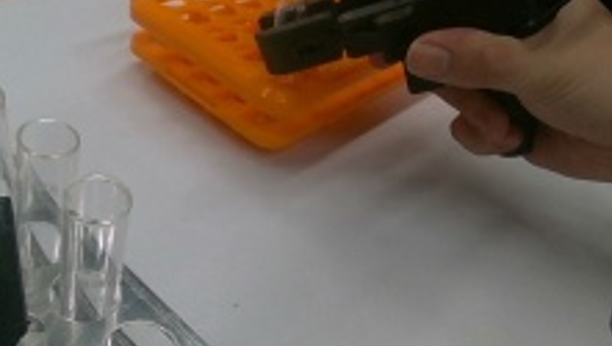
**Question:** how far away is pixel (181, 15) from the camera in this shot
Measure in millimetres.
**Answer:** It's 344 mm away.

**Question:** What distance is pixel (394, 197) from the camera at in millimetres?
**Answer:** It's about 342 mm away.

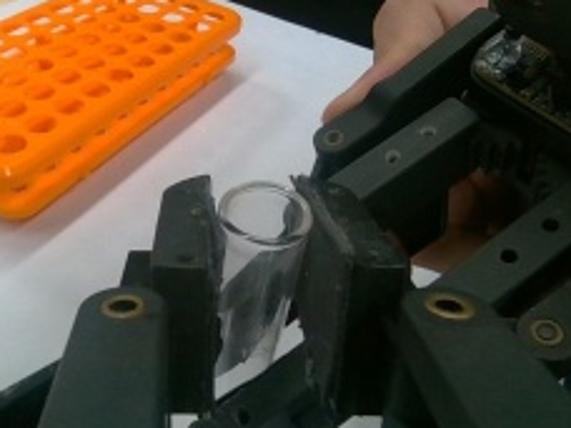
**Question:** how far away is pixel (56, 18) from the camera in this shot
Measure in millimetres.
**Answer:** It's 360 mm away.

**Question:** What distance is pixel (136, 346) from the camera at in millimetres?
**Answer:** It's about 64 mm away.

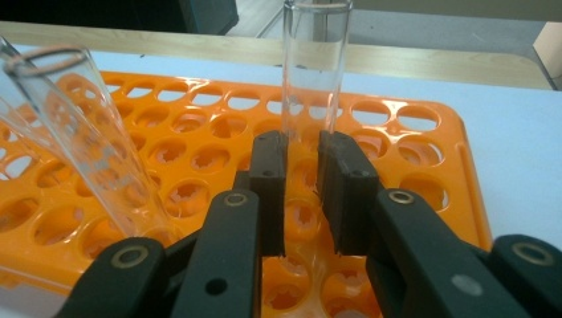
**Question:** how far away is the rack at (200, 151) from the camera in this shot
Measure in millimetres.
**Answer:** It's 136 mm away.

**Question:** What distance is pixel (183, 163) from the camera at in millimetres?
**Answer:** It's about 130 mm away.

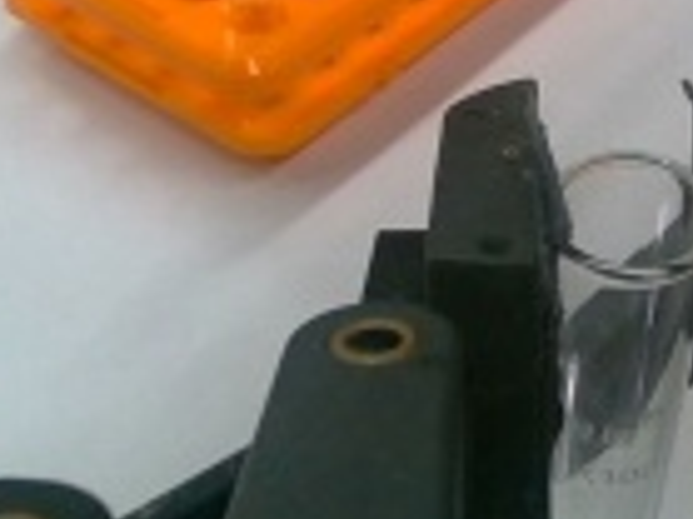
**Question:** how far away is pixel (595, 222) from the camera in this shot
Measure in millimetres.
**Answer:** It's 93 mm away.

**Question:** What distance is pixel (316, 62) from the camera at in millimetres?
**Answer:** It's about 303 mm away.

